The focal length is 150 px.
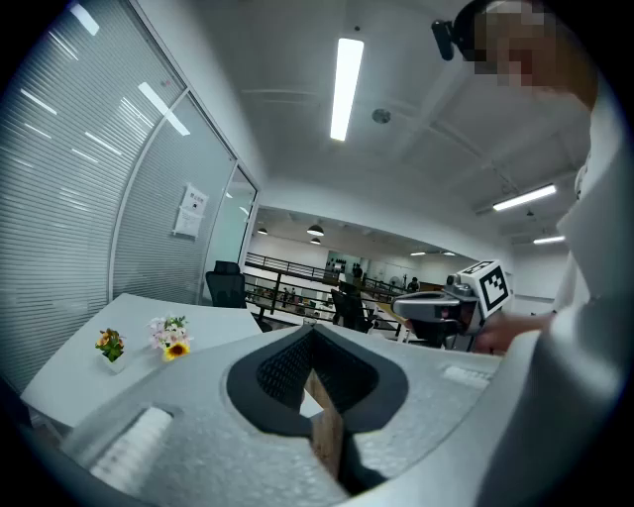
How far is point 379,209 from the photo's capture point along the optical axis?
288.1 centimetres

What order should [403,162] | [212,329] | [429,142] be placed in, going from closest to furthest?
[212,329], [429,142], [403,162]

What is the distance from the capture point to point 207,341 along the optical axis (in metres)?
0.62

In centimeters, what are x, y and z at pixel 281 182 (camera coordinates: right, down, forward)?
(-66.2, -140.7, 285.2)

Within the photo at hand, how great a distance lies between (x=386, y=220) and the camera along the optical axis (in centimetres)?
286.9

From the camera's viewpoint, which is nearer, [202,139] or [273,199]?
[202,139]

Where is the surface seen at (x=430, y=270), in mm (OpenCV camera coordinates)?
(3824, 634, 4198)

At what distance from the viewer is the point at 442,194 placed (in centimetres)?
293.6

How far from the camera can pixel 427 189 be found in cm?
292.8

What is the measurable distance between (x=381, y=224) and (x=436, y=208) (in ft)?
5.30

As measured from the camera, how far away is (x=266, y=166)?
8.760 ft

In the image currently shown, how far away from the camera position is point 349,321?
2029 mm

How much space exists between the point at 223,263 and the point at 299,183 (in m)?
2.09

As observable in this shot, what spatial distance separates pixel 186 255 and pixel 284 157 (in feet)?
8.87

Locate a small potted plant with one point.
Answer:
(109, 345)

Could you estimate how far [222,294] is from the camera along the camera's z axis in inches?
61.39

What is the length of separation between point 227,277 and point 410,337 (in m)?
3.62

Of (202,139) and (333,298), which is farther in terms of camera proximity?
(333,298)
